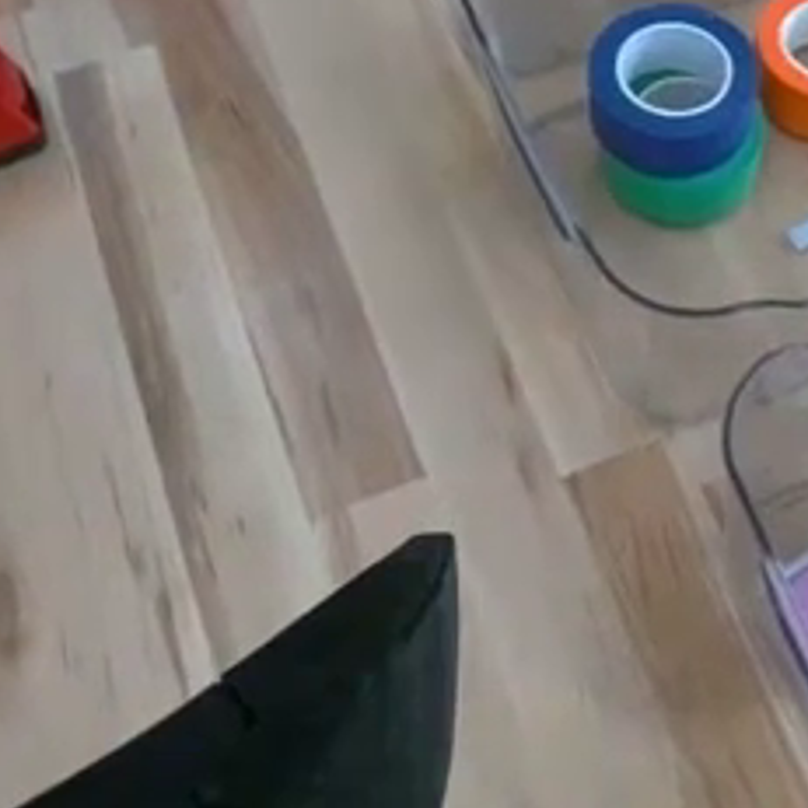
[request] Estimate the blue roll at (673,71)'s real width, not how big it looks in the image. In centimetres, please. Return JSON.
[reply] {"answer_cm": 6.0}
